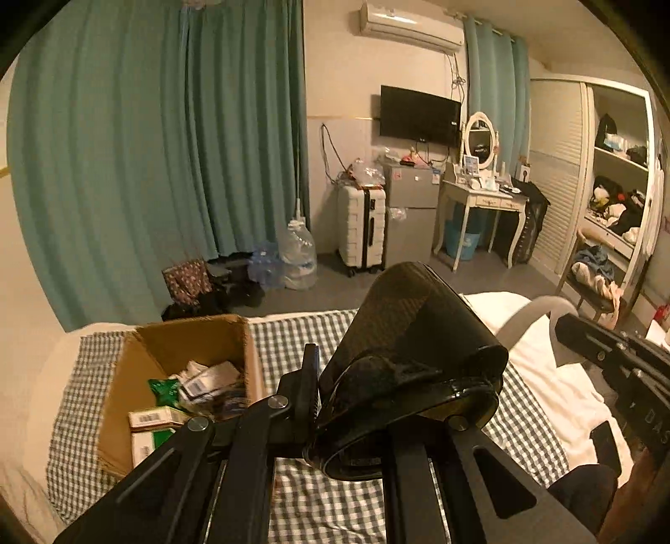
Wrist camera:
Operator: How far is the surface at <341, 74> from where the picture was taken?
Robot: 1.397 m
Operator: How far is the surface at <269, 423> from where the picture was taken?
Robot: 0.068 m
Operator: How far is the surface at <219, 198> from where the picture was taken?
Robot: 1.823 m
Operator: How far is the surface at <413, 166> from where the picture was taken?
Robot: 1.516 m
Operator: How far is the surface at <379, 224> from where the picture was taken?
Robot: 1.658 m
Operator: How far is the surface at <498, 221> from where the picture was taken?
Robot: 2.020 m
